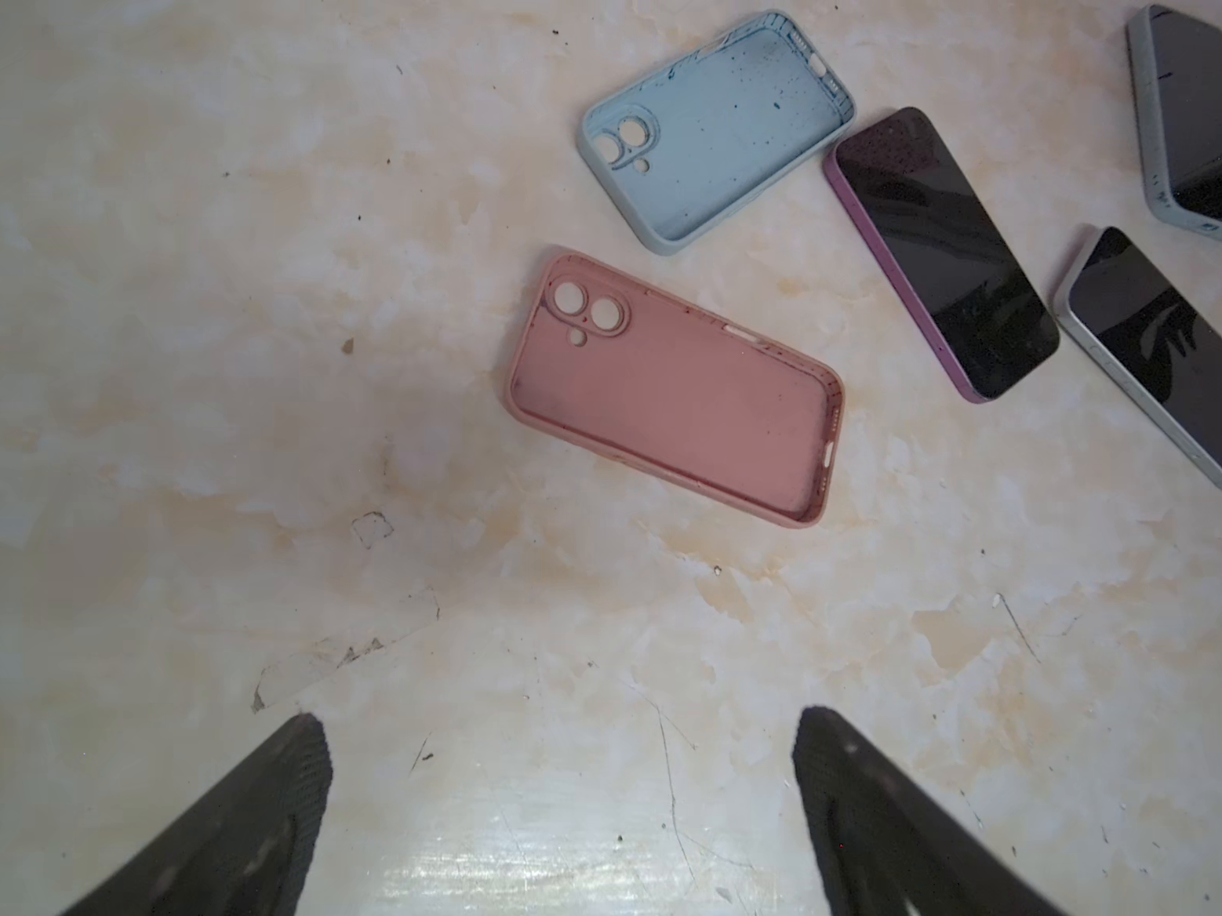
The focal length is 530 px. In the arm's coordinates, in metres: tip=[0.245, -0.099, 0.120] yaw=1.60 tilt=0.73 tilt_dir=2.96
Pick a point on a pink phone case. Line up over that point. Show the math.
Pink phone case: at (672, 394)
Going straight down, the gripper lands at: (502, 666)
Offset right in the picture ≈ 0.074 m
Offset up in the picture ≈ 0.105 m
Picture right, in the arm's axes = (cos(yaw), sin(yaw)) = (cos(1.60), sin(1.60)) = (-0.029, 1.000)
Picture up, in the arm's axes = (-sin(yaw), cos(yaw)) = (-1.000, -0.029)
Move = offset right × picture right + offset up × picture up = 0.074 × (-0.029, 1.000) + 0.105 × (-1.000, -0.029) = (-0.107, 0.071) m
Target = tip + move = (0.245, -0.099) + (-0.107, 0.071) = (0.138, -0.028) m
Length of the move = √((-0.107)² + 0.071²) = 0.128 m
Lined up to begin with (within 0.02 m)? 0.128 ≥ 0.02, so no
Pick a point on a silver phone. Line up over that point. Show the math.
Silver phone: at (1117, 305)
Going straight down, the gripper lands at: (502, 666)
Offset right in the picture ≈ 0.334 m
Offset up in the picture ≈ 0.164 m
Picture right, in the arm's axes = (cos(yaw), sin(yaw)) = (cos(1.60), sin(1.60)) = (-0.029, 1.000)
Picture up, in the arm's axes = (-sin(yaw), cos(yaw)) = (-1.000, -0.029)
Move = offset right × picture right + offset up × picture up = 0.334 × (-0.029, 1.000) + 0.164 × (-1.000, -0.029) = (-0.174, 0.329) m
Target = tip + move = (0.245, -0.099) + (-0.174, 0.329) = (0.071, 0.230) m
Length of the move = √((-0.174)² + 0.329²) = 0.372 m
Lined up to begin with (within 0.02 m)? 0.372 ≥ 0.02, so no
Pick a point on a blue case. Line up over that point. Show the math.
Blue case: at (714, 125)
Going straight down, the gripper lands at: (502, 666)
Offset right in the picture ≈ 0.103 m
Offset up in the picture ≈ 0.239 m
Picture right, in the arm's axes = (cos(yaw), sin(yaw)) = (cos(1.60), sin(1.60)) = (-0.029, 1.000)
Picture up, in the arm's axes = (-sin(yaw), cos(yaw)) = (-1.000, -0.029)
Move = offset right × picture right + offset up × picture up = 0.103 × (-0.029, 1.000) + 0.239 × (-1.000, -0.029) = (-0.242, 0.096) m
Target = tip + move = (0.245, -0.099) + (-0.242, 0.096) = (0.003, -0.003) m
Length of the move = √((-0.242)² + 0.096²) = 0.260 m
Lined up to begin with (within 0.02 m)? 0.260 ≥ 0.02, so no
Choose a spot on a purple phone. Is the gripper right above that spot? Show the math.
Purple phone: at (903, 187)
Going straight down, the gripper lands at: (502, 666)
Offset right in the picture ≈ 0.204 m
Offset up in the picture ≈ 0.215 m
Picture right, in the arm's axes = (cos(yaw), sin(yaw)) = (cos(1.60), sin(1.60)) = (-0.029, 1.000)
Picture up, in the arm's axes = (-sin(yaw), cos(yaw)) = (-1.000, -0.029)
Move = offset right × picture right + offset up × picture up = 0.204 × (-0.029, 1.000) + 0.215 × (-1.000, -0.029) = (-0.221, 0.198) m
Target = tip + move = (0.245, -0.099) + (-0.221, 0.198) = (0.024, 0.099) m
Length of the move = √((-0.221)² + 0.198²) = 0.297 m
Lined up (within 0.02 m)? 0.297 ≥ 0.02, so no
